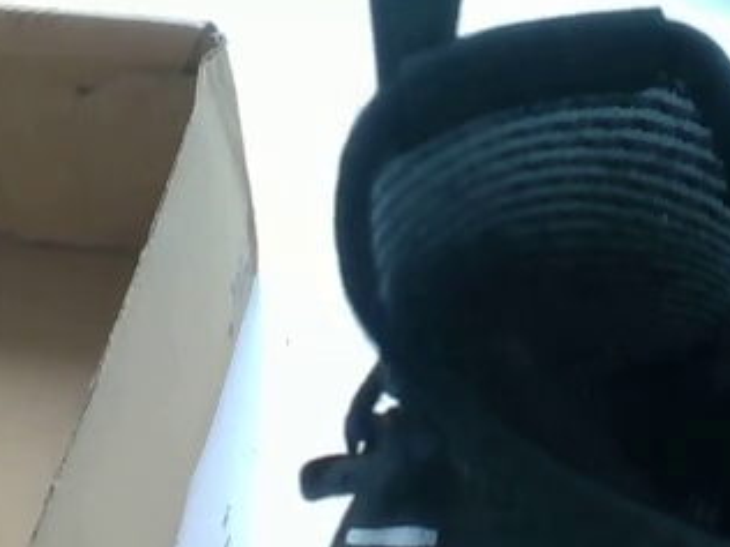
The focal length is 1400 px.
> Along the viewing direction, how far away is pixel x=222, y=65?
47.6 cm
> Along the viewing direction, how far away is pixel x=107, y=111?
51.2 cm
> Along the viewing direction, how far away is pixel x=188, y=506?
50.8 cm
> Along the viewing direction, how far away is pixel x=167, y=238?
43.1 cm
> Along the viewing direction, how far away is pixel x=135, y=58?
48.8 cm
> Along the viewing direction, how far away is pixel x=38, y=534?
35.4 cm
